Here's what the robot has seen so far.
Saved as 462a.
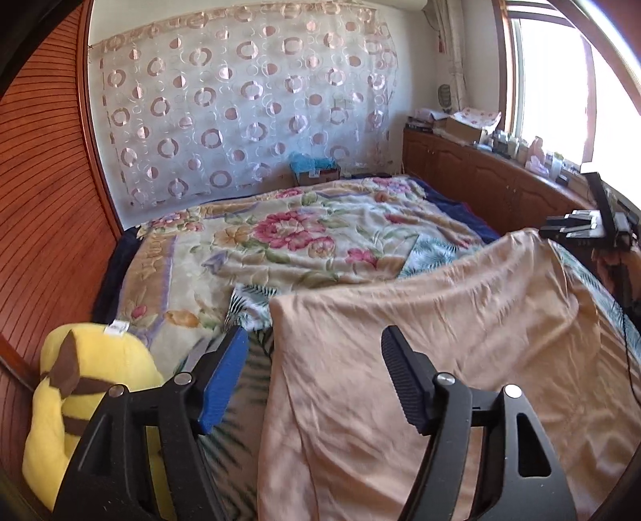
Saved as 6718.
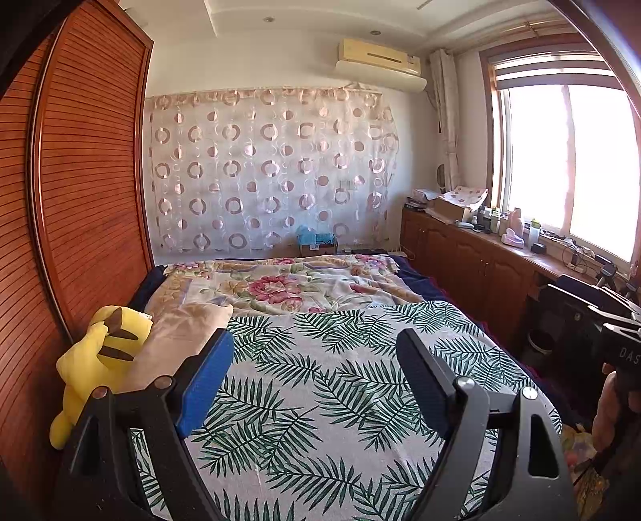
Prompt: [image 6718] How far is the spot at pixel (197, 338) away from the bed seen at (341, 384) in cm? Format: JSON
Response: {"estimate_cm": 25.1}

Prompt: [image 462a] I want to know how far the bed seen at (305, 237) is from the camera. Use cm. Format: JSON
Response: {"estimate_cm": 83.2}

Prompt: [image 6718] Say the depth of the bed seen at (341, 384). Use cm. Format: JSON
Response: {"estimate_cm": 34.7}

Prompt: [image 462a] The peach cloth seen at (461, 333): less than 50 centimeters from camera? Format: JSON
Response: {"estimate": true}

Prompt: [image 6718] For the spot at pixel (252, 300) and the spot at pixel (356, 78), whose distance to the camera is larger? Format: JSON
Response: {"estimate": "spot at pixel (356, 78)"}

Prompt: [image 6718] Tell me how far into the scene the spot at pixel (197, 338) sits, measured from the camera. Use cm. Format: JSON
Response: {"estimate_cm": 38.3}

